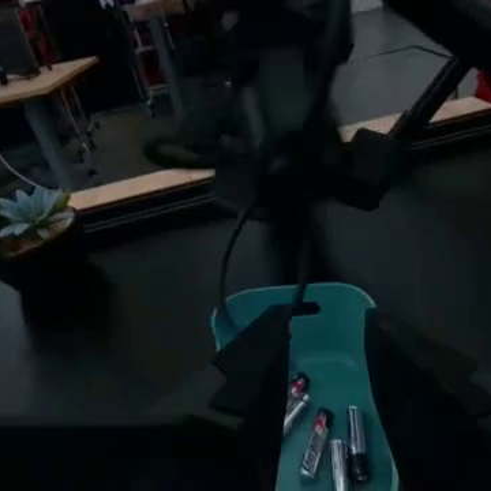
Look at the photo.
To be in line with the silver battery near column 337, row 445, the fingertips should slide 0.020m right.
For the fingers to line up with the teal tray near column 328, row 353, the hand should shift 0.020m right.
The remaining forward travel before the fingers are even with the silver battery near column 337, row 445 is 0.102m.
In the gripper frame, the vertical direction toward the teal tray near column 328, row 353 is down.
